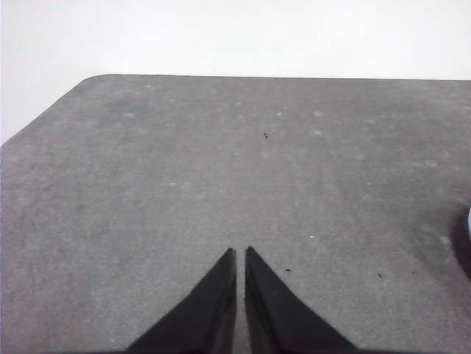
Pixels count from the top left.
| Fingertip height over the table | 118 mm |
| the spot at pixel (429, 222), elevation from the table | 0 mm |
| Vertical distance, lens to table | 210 mm |
